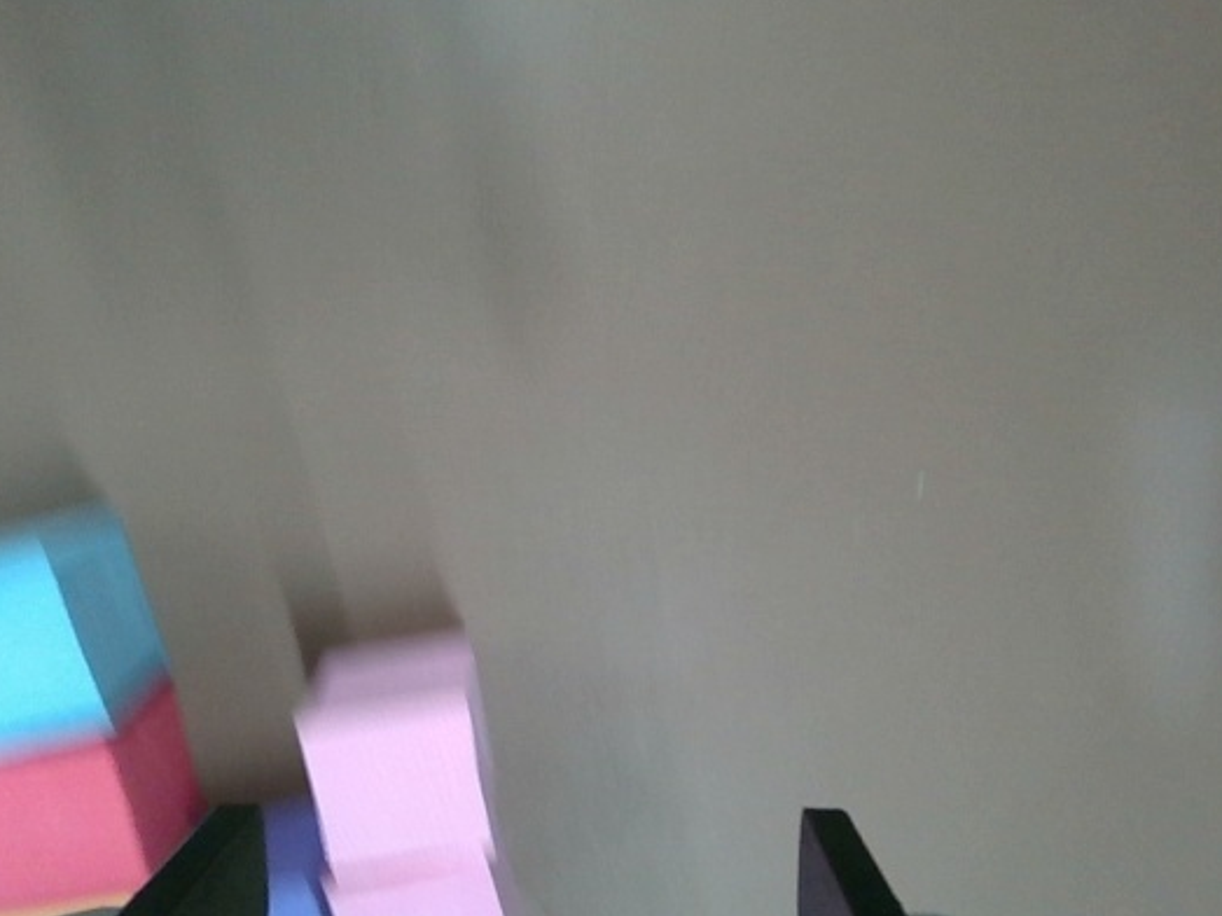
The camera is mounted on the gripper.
With the origin at the end pink block at (386, 730) and x increasing to the left in the image, is the light blue block at (24, 646)'s x coordinate negative or positive? -> positive
Would turning the camera right swing it toward or away from the end pink block at (386, 730)? -> away from
Starting from the middle of the photo, should the arm slide right or left to avoid the light blue block at (24, 646)? -> right
